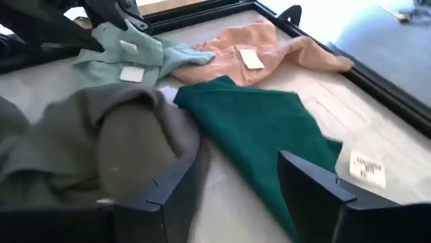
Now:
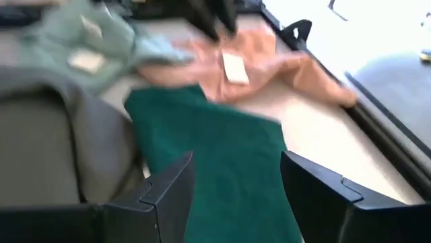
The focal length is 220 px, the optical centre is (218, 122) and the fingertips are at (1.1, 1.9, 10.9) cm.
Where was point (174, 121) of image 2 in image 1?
[221, 106]
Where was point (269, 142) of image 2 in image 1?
[294, 108]
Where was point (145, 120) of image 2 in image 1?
[200, 108]
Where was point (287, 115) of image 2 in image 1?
[300, 86]
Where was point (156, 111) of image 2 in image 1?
[206, 101]
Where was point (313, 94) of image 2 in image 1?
[316, 67]
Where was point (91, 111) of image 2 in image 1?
[168, 107]
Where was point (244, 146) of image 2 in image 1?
[277, 114]
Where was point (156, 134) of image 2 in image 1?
[212, 117]
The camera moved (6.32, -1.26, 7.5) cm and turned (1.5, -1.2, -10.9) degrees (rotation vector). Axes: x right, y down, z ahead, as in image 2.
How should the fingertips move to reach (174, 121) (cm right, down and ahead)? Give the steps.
In image 1: (221, 106)
Lens distortion: small
Corrected for the turn = (221, 106) rotated by (-1.5, 1.2, 10.9) degrees = (228, 113)
Disparity in x = 228 − 174 = 54 px
Pixels from centre = 228 − 218 = 10 px
Depth = (focal length × move right − pixels from centre × move ahead) / disparity = (220 × 6.32 − 10 × 7.5) / 54 = (1390.4 − 75) / 54 = 1315.4 / 54 = 24.4 cm
Right of the camera = (x − centre x) × depth / focal length = (174 − 218) × 24.4 / 220 = -4.9 cm
Down from the camera = (y − centre y) × depth / focal length = (121 − 122) × 24.4 / 220 = -0.1 cm
Offset = (right, down, depth) − fingertips = (-4.9, -0.1, 24.4) − (1.1, 1.9, 10.9) = (-6.0, -2.0, 13.5) cm
Is that point where the fingertips would close? no
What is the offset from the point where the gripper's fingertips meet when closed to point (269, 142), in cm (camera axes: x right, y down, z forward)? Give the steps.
In image 1: (294, 108)
Lens distortion: small
Corrected for the turn = (294, 108) rotated by (-1.5, 1.2, 10.9) degrees = (300, 129)
Disparity in x = 300 − 269 = 31 px
Pixels from centre = 300 − 218 = 82 px
Depth = (focal length × move right − pixels from centre × move ahead) / disparity = (220 × 6.32 − 82 × 7.5) / 31 = (1390.4 − 615) / 31 = 775.4 / 31 = 25.0 cm
Right of the camera = (x − centre x) × depth / focal length = (269 − 218) × 25.0 / 220 = 5.8 cm
Down from the camera = (y − centre y) × depth / focal length = (142 − 122) × 25.0 / 220 = 2.3 cm
Offset = (right, down, depth) − fingertips = (5.8, 2.3, 25.0) − (1.1, 1.9, 10.9) = (4.7, 0.4, 14.1) cm
Is that point where the fingertips would close? no
